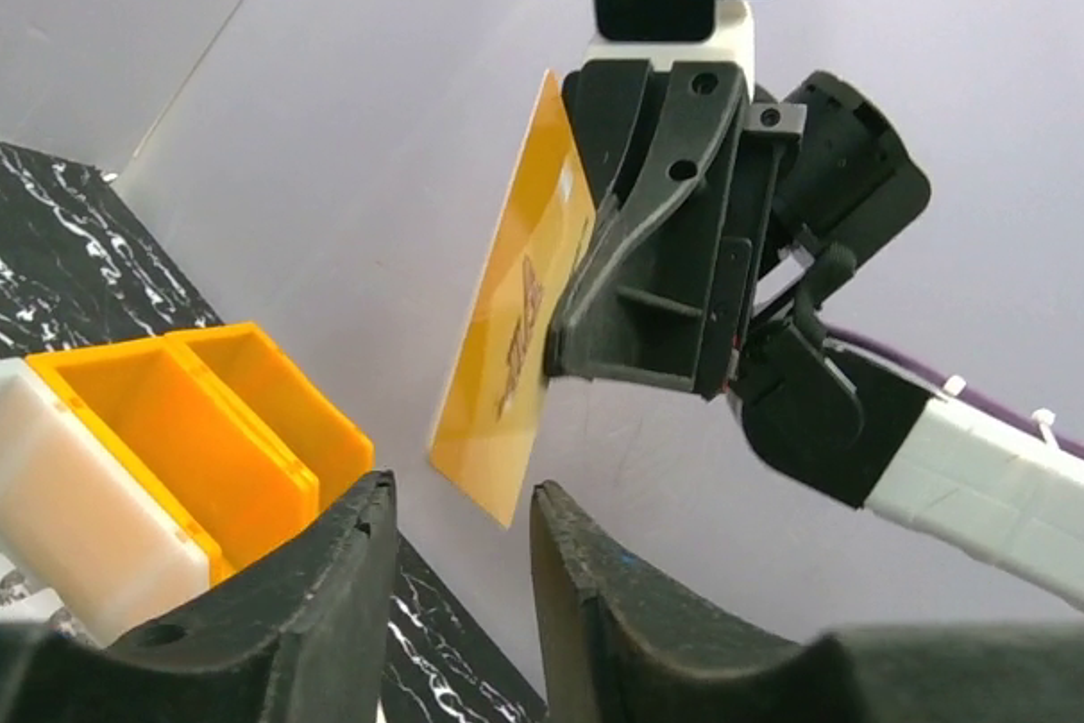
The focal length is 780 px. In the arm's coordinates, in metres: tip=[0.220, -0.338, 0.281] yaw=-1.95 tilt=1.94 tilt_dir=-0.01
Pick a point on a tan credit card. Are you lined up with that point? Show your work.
Tan credit card: at (494, 399)
Spot straight below the gripper: (460, 495)
Offset right in the image ≈ -0.005 m, ignoring height (the point only appears right of the landing spot because of the viewpoint)
Offset up in the image ≈ 0.012 m
Image right, in the arm's axes = (cos(yaw), sin(yaw)) = (cos(-1.95), sin(-1.95)) = (-0.370, -0.929)
Image up, in the arm's axes = (-sin(yaw), cos(yaw)) = (0.929, -0.370)
Move = offset right * image right + offset up * image up = -0.005 * (-0.370, -0.929) + 0.012 * (0.929, -0.370) = (0.013, 0.000) m
New position = tip + move = (0.220, -0.338) + (0.013, 0.000) = (0.233, -0.338) m
Distance to move = sqrt(0.013^2 + 0.000^2) = 0.013 m
Lined up (within 0.02 m)? 0.013 < 0.02, so yes
